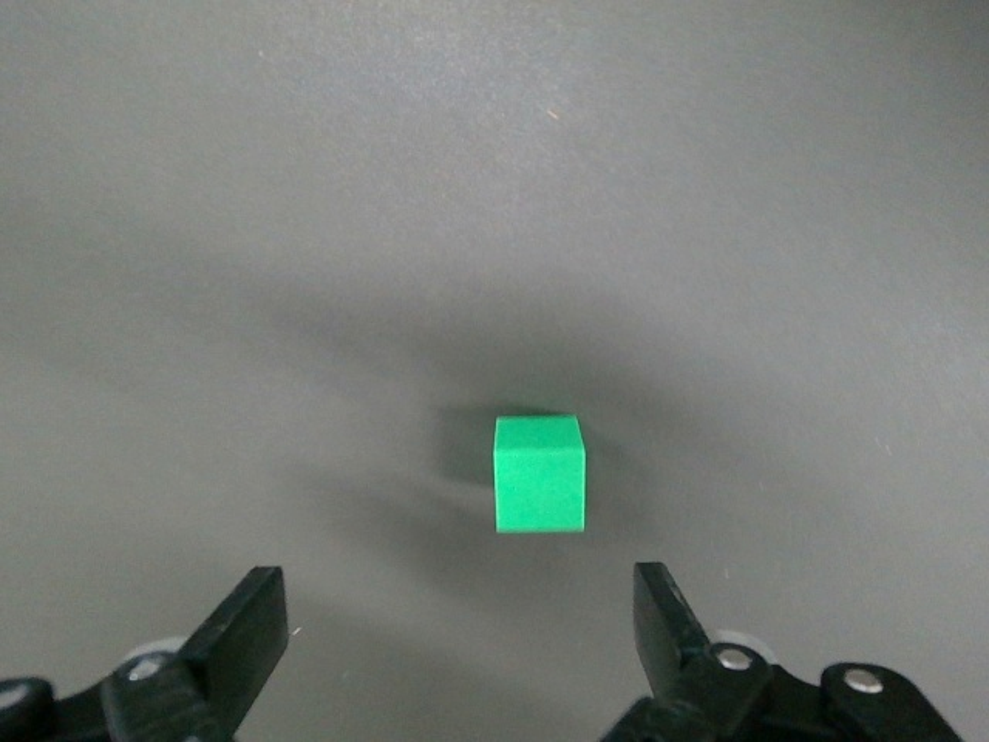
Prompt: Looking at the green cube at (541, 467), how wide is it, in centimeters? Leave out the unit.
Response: 3

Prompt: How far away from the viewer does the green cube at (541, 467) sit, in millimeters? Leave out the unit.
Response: 228

